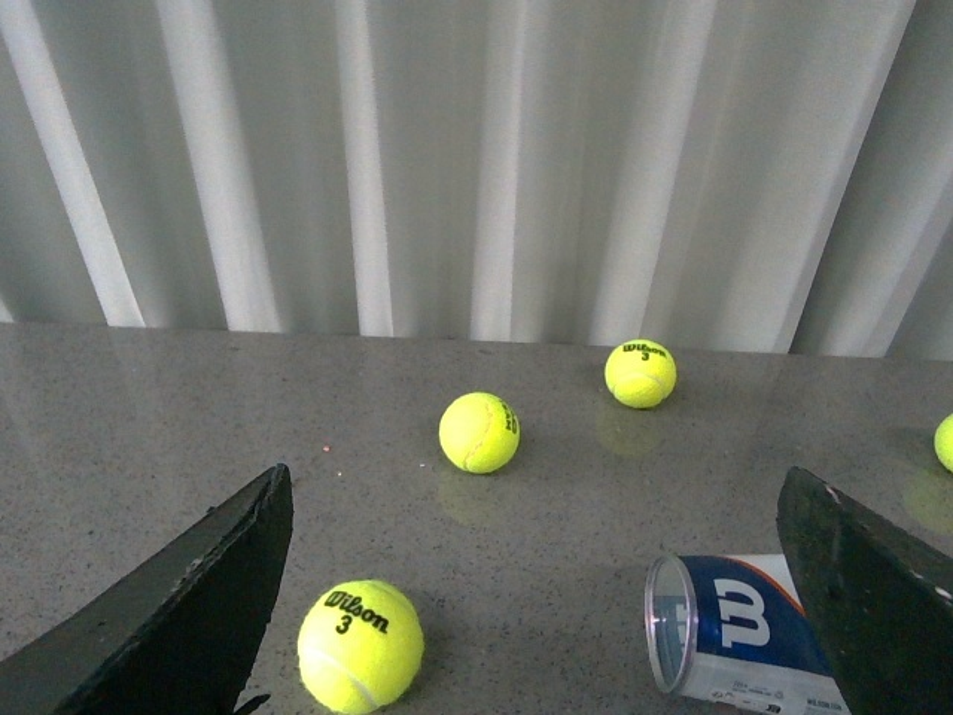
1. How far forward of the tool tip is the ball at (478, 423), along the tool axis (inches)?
12.5 inches.
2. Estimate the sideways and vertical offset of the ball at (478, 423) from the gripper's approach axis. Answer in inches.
0.2 inches to the left, 8.3 inches down.
